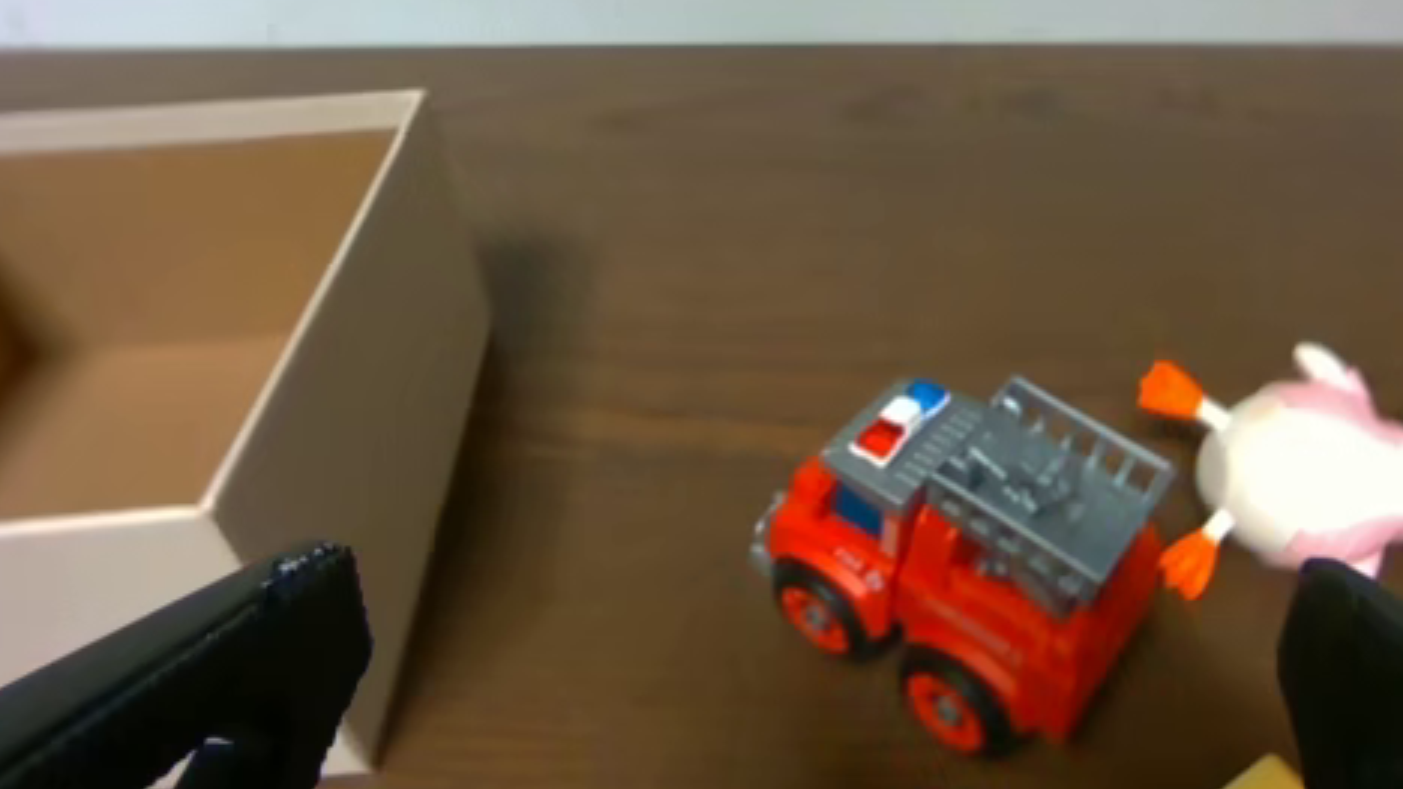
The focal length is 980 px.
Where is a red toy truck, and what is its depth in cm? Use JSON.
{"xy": [954, 532], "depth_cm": 21.9}
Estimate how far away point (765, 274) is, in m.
0.410
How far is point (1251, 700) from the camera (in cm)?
25.3
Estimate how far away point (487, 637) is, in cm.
27.4
